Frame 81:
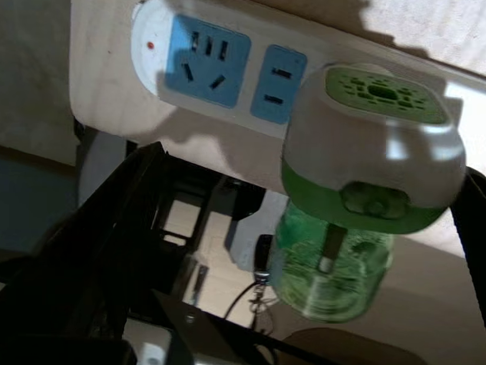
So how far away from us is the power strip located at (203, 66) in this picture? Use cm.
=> ~17.0 cm.
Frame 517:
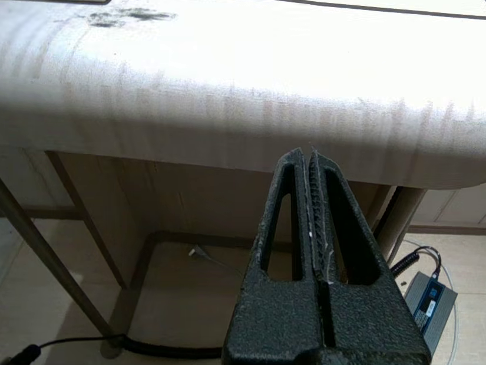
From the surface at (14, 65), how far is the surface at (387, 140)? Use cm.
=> ~26.6 cm.
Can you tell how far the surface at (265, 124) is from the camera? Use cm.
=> ~26.0 cm.
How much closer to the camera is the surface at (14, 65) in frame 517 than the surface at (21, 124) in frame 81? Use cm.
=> 106.9 cm.
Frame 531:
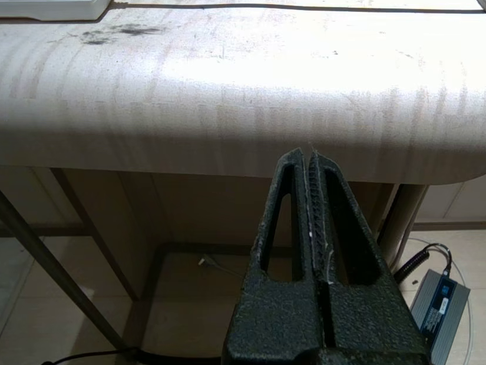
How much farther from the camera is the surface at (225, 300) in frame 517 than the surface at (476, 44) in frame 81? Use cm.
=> 77.7 cm.
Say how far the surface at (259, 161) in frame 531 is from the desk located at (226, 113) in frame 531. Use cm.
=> ~4.6 cm.
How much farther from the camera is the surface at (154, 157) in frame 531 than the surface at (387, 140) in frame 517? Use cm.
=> 4.6 cm.
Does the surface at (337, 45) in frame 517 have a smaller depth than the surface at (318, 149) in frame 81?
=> No.
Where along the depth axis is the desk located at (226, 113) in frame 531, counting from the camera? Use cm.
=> ~26.3 cm.
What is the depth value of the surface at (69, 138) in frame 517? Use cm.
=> ~30.8 cm.
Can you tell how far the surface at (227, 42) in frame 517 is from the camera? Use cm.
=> ~27.2 cm.
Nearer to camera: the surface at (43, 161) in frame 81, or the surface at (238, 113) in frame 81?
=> The surface at (238, 113) in frame 81.
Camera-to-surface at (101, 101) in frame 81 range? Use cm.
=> ~22.7 cm.
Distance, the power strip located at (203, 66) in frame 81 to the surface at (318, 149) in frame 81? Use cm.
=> ~9.1 cm.
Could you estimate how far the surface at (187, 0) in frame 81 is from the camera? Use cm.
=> ~15.8 cm.
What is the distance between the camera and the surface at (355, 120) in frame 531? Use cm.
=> ~25.0 cm.
